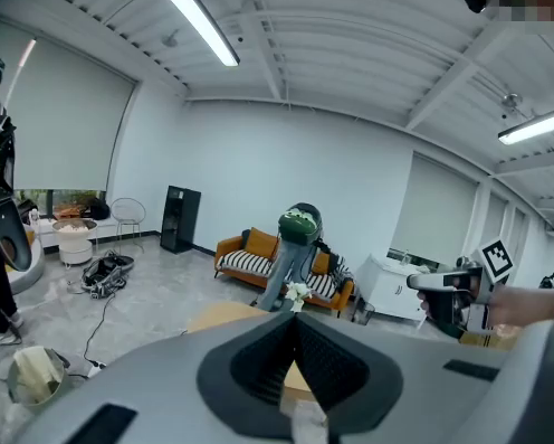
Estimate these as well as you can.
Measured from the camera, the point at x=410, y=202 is 2099 mm away.
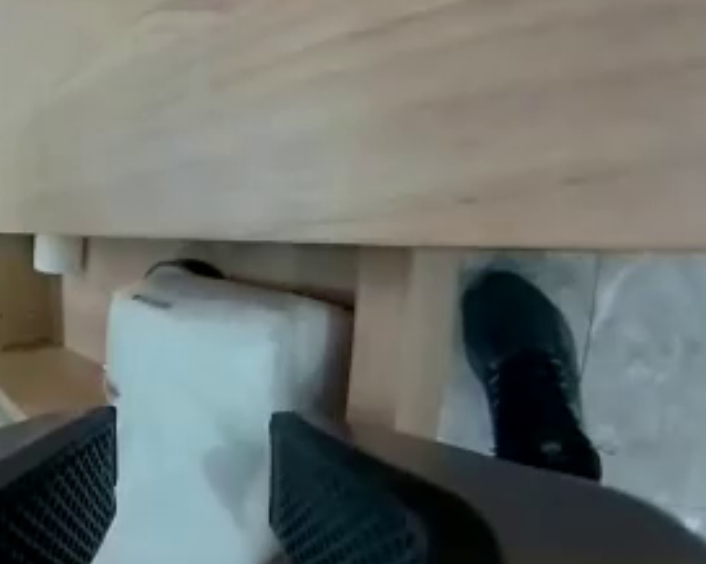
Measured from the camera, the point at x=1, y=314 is 244 mm away.
